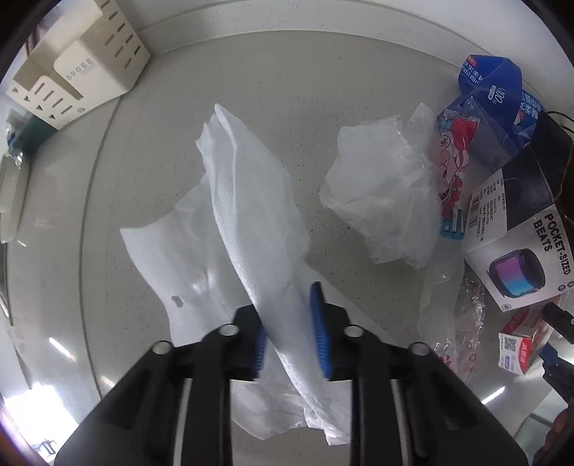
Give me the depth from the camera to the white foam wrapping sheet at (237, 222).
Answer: Approximately 0.102 m.
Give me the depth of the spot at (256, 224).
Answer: Approximately 0.104 m.
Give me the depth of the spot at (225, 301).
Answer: Approximately 0.136 m.
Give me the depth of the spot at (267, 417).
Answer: Approximately 0.121 m.
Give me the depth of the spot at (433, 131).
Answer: Approximately 0.144 m.
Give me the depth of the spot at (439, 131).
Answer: Approximately 0.143 m.
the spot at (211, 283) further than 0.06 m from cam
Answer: yes
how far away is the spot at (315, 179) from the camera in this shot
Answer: It's about 0.147 m away.
